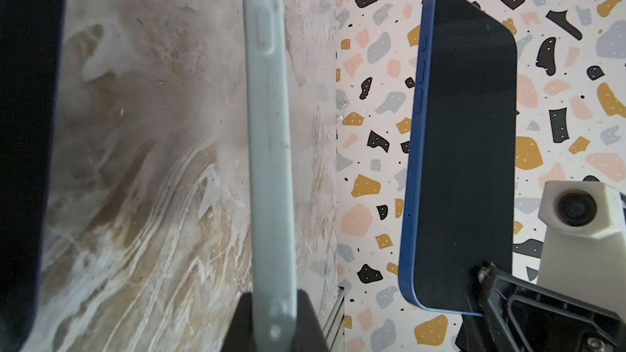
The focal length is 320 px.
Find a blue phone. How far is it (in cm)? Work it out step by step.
Location: (456, 230)
Edges: (451, 312), (473, 4)
Span in the image = sqrt((473 - 451)**2 + (312 - 4)**2) = 309 px
Physical span ~ 14.5 cm
Distance = focal length * physical span / span in the image = 320 * 14.5 / 309 = 15.0 cm
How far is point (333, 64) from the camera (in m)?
0.563
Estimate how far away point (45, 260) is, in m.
0.101
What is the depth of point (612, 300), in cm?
18.1
